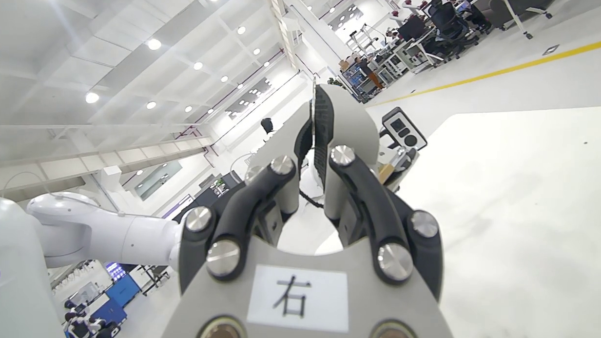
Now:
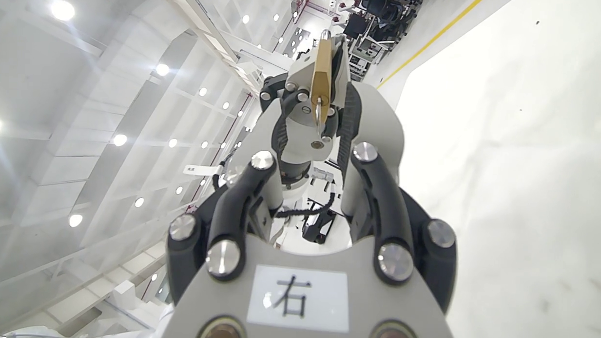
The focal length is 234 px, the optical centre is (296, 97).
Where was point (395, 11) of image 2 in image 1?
[458, 31]
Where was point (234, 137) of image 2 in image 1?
[252, 83]
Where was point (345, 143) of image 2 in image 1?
moved
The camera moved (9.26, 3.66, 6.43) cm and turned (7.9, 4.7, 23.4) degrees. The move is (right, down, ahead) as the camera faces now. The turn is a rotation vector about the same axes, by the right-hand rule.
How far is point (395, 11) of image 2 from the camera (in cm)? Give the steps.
Match in image 1: (458, 31)
Lens distortion: small
Without the rotation = (458, 31) rotated by (-7.9, -4.7, -23.4) degrees = (396, 17)
Parallax in y = 17 − 11 = 6 px, too small to triangulate
Estimated depth ≈ 474.8 cm
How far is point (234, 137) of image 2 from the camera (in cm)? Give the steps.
Match in image 1: (252, 83)
Lens distortion: small
Without the rotation = (252, 83) rotated by (-7.9, -4.7, -23.4) degrees = (237, 138)
Parallax in x = 237 − 234 = 3 px, too small to triangulate
Estimated depth ≈ 744.3 cm
